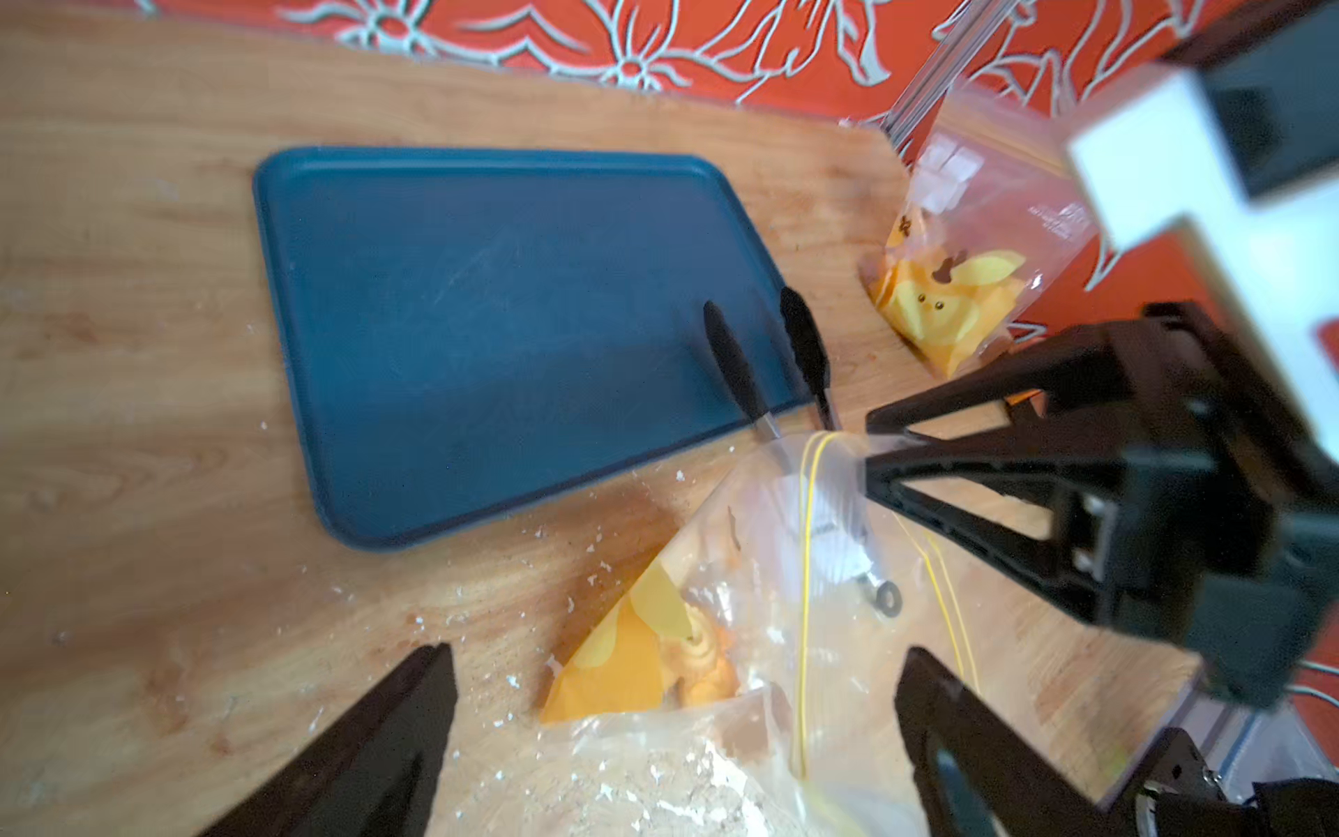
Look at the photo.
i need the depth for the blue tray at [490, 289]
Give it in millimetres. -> 333
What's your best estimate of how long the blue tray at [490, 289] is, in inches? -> 15.2
